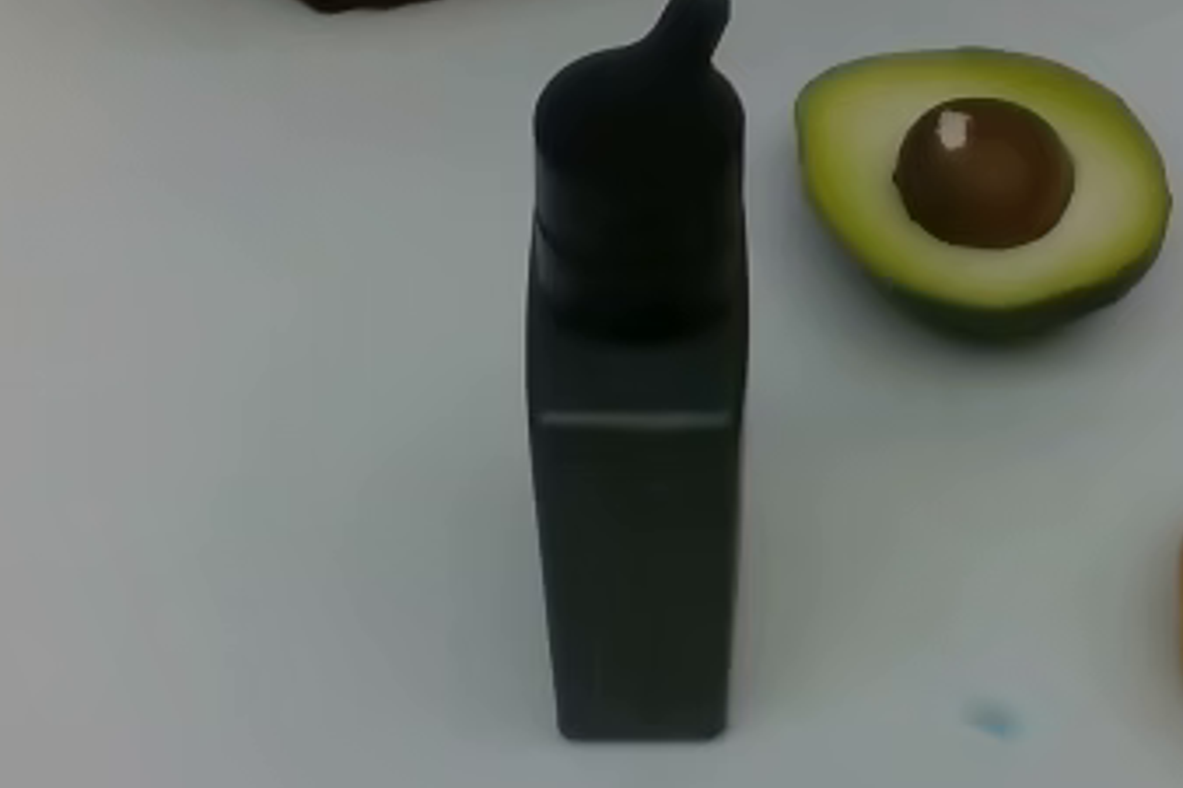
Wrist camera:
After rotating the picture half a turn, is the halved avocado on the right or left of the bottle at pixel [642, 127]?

left

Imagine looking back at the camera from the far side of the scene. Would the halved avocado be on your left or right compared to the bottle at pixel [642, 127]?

left

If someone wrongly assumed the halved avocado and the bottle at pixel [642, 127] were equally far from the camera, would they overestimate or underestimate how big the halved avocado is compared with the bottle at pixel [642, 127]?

underestimate

